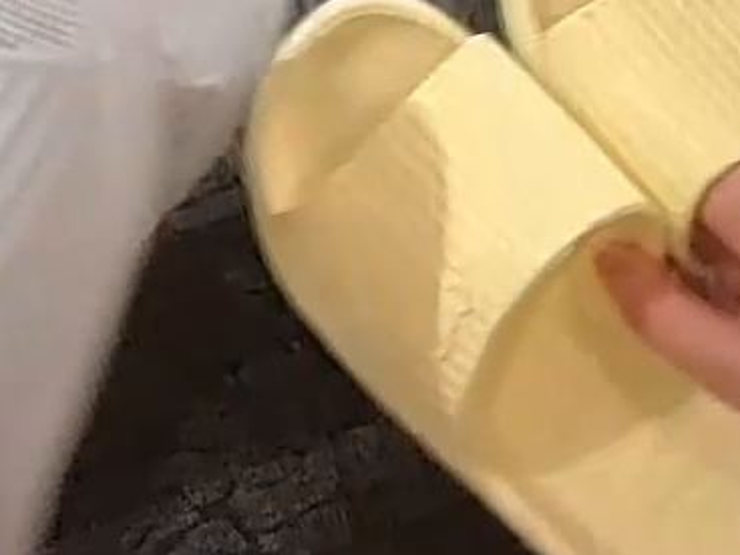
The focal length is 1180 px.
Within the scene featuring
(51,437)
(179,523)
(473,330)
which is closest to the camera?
(51,437)

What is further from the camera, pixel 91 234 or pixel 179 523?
pixel 179 523

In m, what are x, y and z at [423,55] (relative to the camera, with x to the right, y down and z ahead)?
(0.018, -0.075, 0.398)

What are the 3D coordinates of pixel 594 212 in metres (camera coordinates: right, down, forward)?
(0.068, -0.020, 0.354)

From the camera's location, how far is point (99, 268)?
0.295m

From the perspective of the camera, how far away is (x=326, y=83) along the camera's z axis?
399 millimetres

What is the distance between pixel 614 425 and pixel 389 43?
5.83 inches

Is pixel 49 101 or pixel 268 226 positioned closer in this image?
pixel 49 101

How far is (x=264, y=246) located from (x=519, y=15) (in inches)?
4.66

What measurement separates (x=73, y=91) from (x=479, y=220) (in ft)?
0.423

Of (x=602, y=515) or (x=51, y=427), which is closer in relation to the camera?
(x=51, y=427)

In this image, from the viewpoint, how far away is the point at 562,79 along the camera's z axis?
0.380 meters

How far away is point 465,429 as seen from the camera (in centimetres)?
37.9

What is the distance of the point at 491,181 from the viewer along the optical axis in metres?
0.360

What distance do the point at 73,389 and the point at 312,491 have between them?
0.220m

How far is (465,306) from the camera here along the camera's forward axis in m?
0.348

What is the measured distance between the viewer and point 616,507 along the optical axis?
38.1 centimetres

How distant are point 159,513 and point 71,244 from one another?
0.223m

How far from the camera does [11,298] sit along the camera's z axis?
0.935ft

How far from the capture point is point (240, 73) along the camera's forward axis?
0.405 metres

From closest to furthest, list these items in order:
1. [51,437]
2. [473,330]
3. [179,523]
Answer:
[51,437]
[473,330]
[179,523]

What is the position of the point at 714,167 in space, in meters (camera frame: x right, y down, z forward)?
(0.105, -0.033, 0.353)

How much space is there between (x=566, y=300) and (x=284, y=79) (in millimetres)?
119
